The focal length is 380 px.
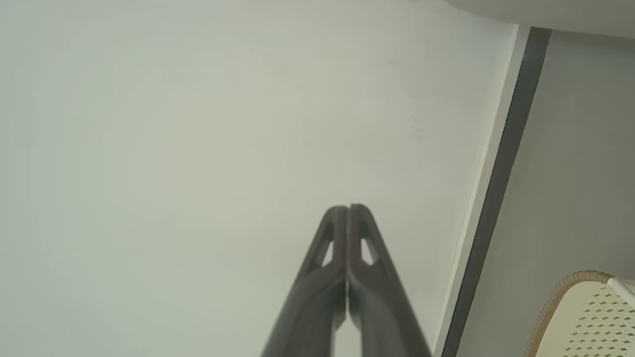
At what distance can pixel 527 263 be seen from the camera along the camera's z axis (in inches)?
24.18

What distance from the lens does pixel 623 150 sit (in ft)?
1.493

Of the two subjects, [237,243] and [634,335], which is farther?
[237,243]

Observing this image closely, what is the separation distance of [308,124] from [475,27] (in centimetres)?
29.6

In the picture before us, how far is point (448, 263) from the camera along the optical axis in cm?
74.0

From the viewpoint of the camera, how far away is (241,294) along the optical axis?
70.8cm

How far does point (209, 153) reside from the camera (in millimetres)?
606

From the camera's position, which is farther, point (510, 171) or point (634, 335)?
point (510, 171)

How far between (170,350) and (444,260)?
56.2cm

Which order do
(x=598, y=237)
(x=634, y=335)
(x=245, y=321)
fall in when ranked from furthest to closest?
(x=245, y=321) > (x=598, y=237) > (x=634, y=335)

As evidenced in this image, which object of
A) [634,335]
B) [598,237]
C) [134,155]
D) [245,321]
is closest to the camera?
[634,335]

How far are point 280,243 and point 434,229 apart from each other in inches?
11.44

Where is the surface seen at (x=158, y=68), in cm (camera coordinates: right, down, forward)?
(-21.3, -14.9, 55.5)

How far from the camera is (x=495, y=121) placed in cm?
63.4

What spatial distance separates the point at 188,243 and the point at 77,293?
207 millimetres

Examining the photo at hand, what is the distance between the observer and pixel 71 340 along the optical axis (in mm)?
702

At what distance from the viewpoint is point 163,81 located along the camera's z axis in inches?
22.09

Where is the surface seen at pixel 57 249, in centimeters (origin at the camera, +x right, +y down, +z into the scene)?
(-40.9, 11.3, 63.6)

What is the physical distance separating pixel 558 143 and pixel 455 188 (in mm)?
184

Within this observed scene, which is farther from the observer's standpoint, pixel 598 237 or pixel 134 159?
pixel 134 159

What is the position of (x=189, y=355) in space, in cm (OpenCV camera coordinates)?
(-24.9, 34.8, 74.9)

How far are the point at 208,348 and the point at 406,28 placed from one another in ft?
2.226

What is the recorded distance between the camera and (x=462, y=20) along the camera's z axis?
56.8 cm
